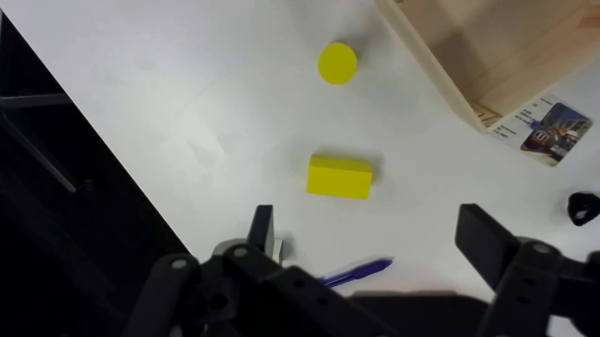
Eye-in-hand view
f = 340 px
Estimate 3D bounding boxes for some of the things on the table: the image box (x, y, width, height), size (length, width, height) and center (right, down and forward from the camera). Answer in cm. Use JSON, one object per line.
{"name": "yellow rectangular block", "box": [307, 155, 65, 44], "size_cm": [5.8, 3.1, 2.9], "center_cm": [3.8, 0.6, 33.3]}

